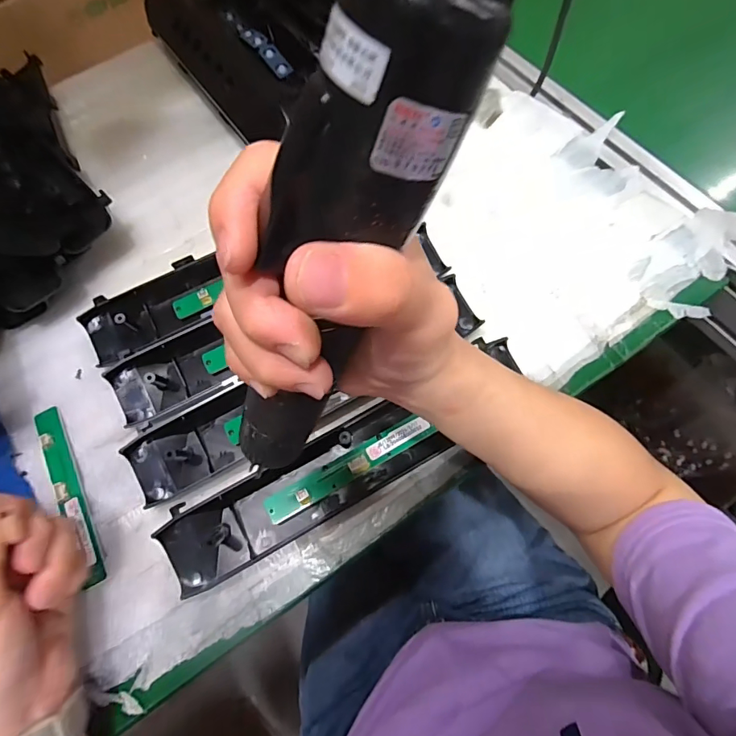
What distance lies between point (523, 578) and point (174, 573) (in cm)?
32.5

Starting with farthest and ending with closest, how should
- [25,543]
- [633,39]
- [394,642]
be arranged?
[633,39] > [394,642] > [25,543]

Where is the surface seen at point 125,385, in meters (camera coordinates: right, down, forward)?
(-0.187, 0.013, 0.353)

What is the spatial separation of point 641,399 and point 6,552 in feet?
3.509

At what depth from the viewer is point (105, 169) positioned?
45.6 cm

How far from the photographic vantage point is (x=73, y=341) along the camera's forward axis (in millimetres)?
372

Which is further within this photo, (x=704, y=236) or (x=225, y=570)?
(x=704, y=236)

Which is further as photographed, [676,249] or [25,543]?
[676,249]

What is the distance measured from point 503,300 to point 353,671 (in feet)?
1.205

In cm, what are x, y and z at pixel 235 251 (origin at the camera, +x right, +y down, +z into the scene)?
(-3.6, -3.2, 12.5)

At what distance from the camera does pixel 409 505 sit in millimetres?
325

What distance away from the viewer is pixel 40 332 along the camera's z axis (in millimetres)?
382

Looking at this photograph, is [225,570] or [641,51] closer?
[225,570]

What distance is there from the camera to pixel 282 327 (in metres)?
0.139

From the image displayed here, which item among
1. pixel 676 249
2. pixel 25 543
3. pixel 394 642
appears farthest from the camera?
pixel 394 642

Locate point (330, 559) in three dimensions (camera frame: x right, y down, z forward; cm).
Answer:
(-2.6, 13.0, 31.2)

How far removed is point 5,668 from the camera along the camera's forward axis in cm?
21.8

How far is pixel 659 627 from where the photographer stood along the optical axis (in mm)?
245

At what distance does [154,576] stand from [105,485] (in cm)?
7.8

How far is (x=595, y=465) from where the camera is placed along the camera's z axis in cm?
26.5

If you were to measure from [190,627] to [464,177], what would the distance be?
42.1cm

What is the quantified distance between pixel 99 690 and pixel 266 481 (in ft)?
0.532

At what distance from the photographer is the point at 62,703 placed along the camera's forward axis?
0.241 meters
